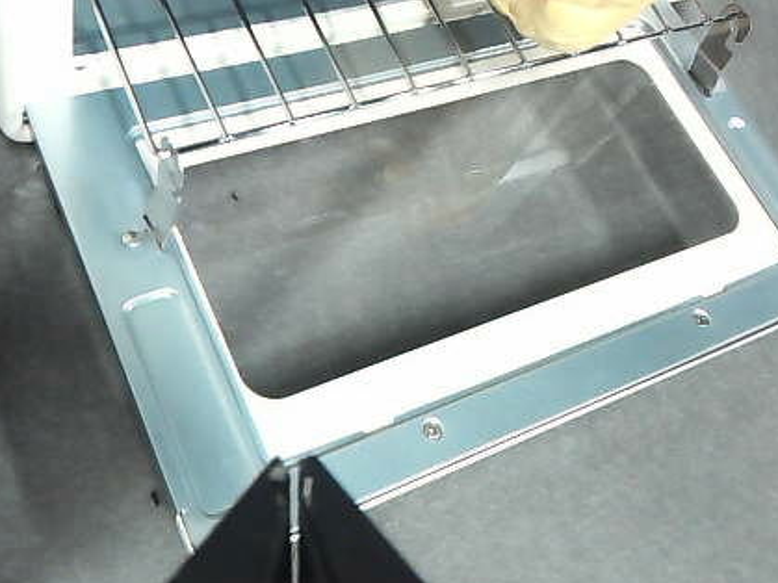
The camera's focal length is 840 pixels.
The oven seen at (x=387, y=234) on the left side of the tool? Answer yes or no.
No.
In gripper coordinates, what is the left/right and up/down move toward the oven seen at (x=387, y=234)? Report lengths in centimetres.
Right 3.6 cm / down 3.1 cm.
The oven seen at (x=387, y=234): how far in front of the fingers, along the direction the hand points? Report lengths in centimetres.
22.3 cm.
